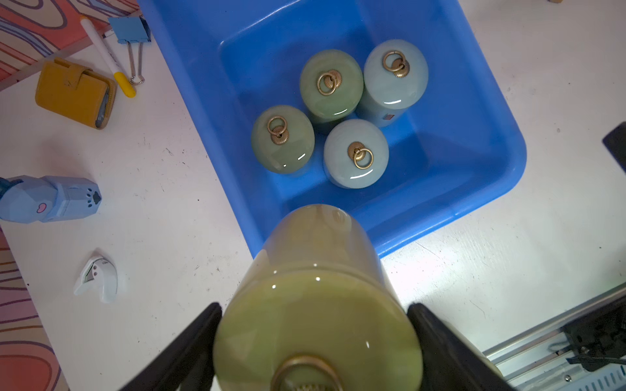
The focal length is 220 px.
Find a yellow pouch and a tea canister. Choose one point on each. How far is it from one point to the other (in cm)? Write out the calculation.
Yellow pouch: pixel (75, 93), depth ≈ 34.1 cm
Tea canister: pixel (396, 67), depth ≈ 25.3 cm
Offset in the image plane ≈ 46.9 cm
Depth offset = 34.1 − 25.3 = 8.8 cm
Straight-line distance = √(offset in the image plane² + depth offset²) = √(46.9² + 8.8²) = 47.7 cm
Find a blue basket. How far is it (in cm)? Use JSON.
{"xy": [238, 48], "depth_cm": 35.6}
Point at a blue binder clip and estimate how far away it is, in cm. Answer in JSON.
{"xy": [131, 29], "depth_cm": 34.6}
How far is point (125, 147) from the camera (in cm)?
36.1
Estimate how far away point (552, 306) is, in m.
0.347
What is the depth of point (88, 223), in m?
0.362
